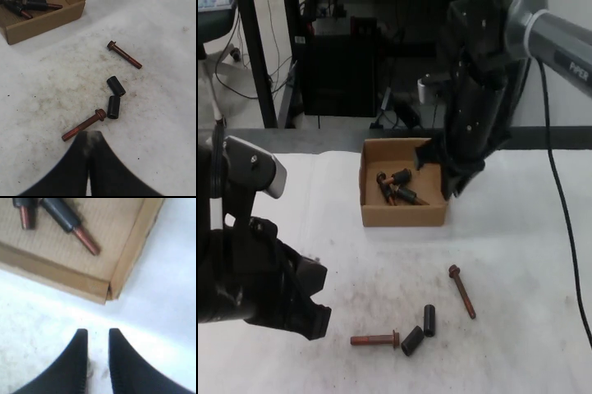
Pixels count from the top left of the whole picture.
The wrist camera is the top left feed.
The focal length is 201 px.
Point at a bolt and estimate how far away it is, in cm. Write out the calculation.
Location: (83, 125)
Edge pixels: (63, 135), (105, 112)
Size in the image = √((105 - 63)² + (135 - 112)²) = 48 px
True size ≈ 7.2 cm
Distance = focal length · true size / size in the image = 201 · 7.2 / 48 = 30.2 cm
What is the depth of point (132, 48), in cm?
39.3
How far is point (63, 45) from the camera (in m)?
0.363
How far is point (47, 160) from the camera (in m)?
0.272
